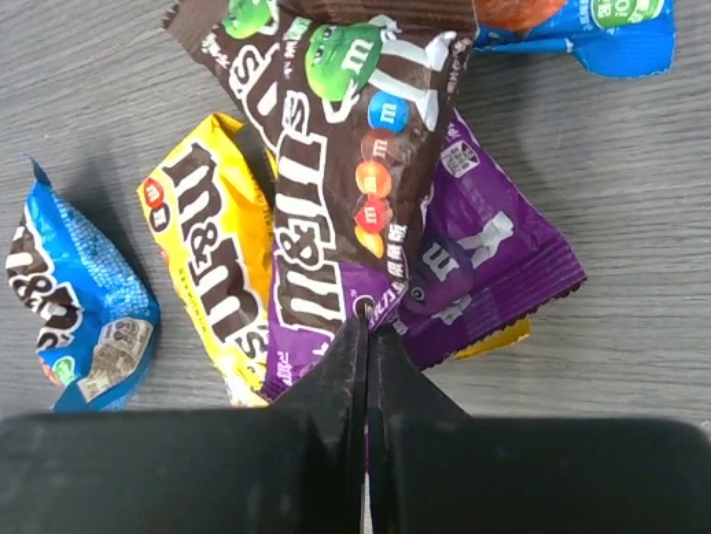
For this image, determine the depth of the surface at (394, 260). Measure in centimeters. Just the number. -> 12.6
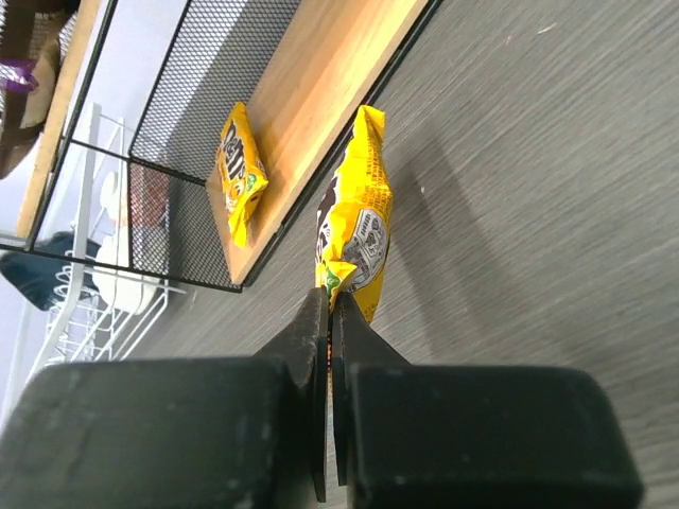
For this image, determine the depth of the surface at (9, 205). Measure in centimeters. Just the number. -> 73.1
